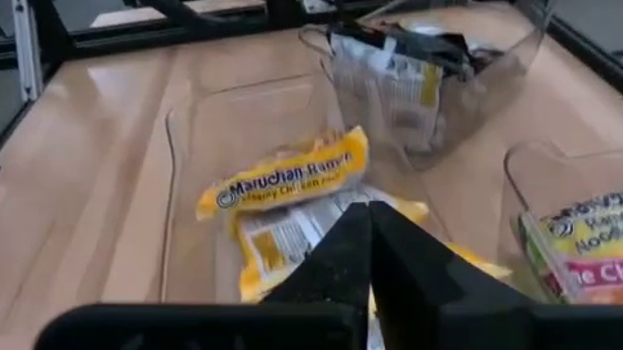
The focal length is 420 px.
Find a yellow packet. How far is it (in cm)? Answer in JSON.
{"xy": [287, 180], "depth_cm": 28.4}
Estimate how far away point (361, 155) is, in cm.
28.2
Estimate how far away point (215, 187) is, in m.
0.285
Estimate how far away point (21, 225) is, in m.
0.391
